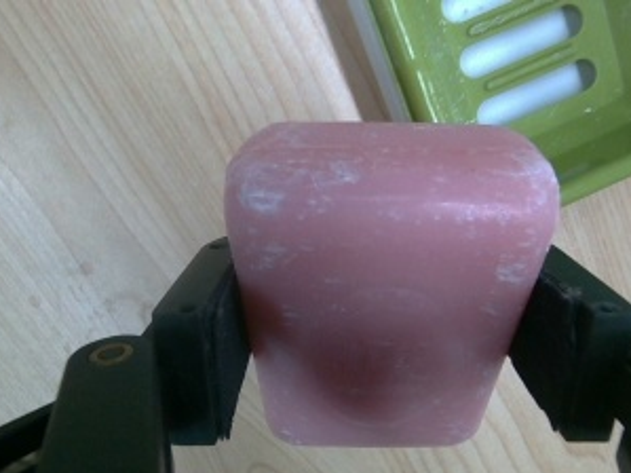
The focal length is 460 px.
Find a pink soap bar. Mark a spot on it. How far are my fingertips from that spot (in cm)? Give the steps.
Where the fingertips would meet: pixel (385, 279), depth ≈ 11.2 cm
Pink soap bar: pixel (391, 216), depth ≈ 6.4 cm
Forward = object depth - fingertip depth = 6.4 - 11.2 = -4.8 cm
Right of the fingertips ≈ -0.3 cm
Down from the fingertips ≈ -1.2 cm
Straight-line distance = √(forward² + right² + down²) = √((-4.8)² + (-0.3)² + (-1.2)²) = 5.0 cm
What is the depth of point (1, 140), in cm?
14.3
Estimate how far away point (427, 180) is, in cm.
6.3
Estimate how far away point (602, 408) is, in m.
0.069
